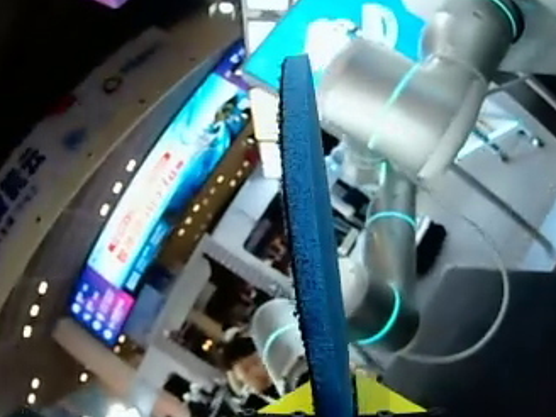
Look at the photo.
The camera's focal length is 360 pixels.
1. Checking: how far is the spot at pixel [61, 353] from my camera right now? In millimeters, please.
about 6567 millimeters
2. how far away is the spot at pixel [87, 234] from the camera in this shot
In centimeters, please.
about 655.8 centimeters
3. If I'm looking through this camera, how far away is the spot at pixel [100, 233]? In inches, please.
about 266.1 inches
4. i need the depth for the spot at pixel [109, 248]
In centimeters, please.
about 677.0 centimeters
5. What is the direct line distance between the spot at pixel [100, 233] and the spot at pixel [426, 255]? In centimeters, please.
about 625.4 centimeters
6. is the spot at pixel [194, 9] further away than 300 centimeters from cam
yes
